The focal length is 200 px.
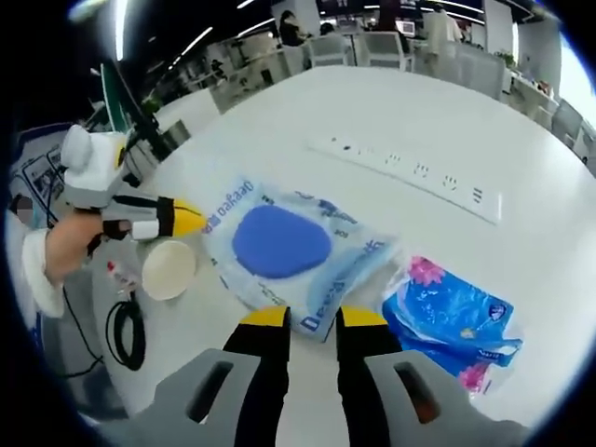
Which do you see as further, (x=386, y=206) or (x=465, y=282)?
(x=386, y=206)

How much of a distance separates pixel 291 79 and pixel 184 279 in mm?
781

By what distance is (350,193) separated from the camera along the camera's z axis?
22.3 cm

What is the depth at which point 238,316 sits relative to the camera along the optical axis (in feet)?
0.534

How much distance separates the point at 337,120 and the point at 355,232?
0.827ft

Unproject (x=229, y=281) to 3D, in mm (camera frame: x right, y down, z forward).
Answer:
(-79, 64, 179)

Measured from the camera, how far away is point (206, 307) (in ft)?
0.568

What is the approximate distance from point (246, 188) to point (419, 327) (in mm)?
234

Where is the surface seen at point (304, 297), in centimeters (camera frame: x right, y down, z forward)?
(-0.4, 6.3, 14.6)

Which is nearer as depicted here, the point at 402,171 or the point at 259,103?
the point at 402,171

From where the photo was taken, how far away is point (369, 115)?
33.0 centimetres

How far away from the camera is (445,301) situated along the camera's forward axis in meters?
0.115

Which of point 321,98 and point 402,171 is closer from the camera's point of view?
point 402,171

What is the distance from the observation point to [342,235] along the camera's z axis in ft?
0.581

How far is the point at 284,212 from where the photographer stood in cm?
20.9

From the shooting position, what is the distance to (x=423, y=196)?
197mm

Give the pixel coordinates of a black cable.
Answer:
(124, 326)

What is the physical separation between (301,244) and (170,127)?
1.935m
